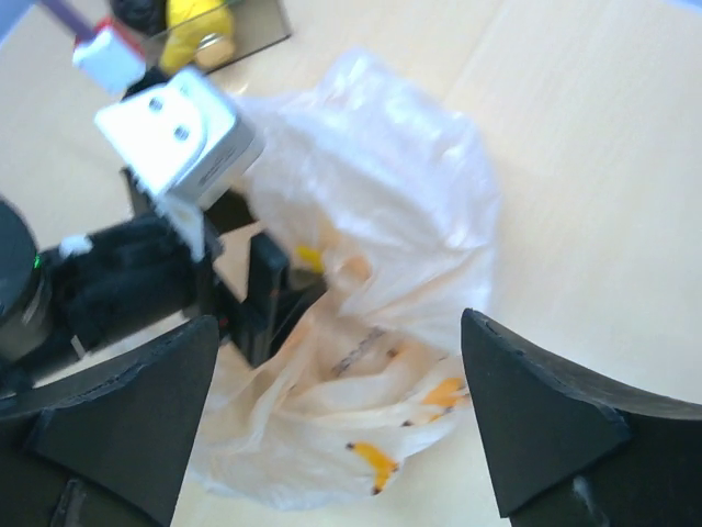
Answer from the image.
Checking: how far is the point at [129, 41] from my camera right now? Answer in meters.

~0.169 meters

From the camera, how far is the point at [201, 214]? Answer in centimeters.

~19.0 centimeters

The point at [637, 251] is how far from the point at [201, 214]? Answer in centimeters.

~35.6 centimeters

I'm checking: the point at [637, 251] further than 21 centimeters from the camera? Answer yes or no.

yes

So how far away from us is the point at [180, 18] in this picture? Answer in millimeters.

~419 millimeters

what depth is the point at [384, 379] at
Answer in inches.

~14.4 inches

